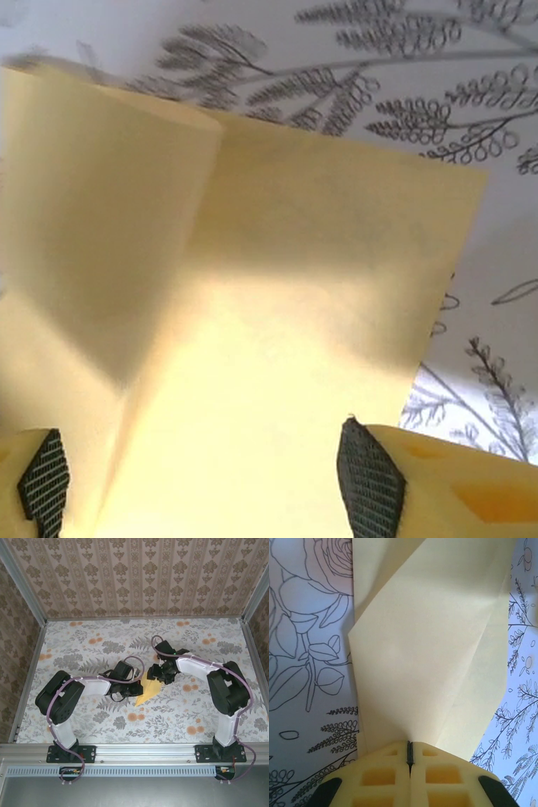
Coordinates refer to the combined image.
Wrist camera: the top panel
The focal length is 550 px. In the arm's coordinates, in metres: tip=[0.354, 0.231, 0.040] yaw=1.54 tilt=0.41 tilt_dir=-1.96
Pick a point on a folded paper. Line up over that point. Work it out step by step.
Folded paper: pixel (279, 327)
Going straight down, the gripper lands at: (255, 370)
Offset right in the picture ~ 0.005 m
Offset up in the picture ~ 0.011 m
Picture right, in the arm's axes = (cos(yaw), sin(yaw)) = (cos(1.54), sin(1.54)) = (0.031, 1.000)
Picture up, in the arm's axes = (-sin(yaw), cos(yaw)) = (-1.000, 0.031)
Move = offset right * picture right + offset up * picture up = 0.005 * (0.031, 1.000) + 0.011 * (-1.000, 0.031) = (-0.011, 0.005) m
Target = tip + move = (0.354, 0.231) + (-0.011, 0.005) = (0.343, 0.236) m
Length of the move = sqrt((-0.011)**2 + 0.005**2) = 0.012 m
Lined up already (within 0.02 m)? 0.012 < 0.02, so yes
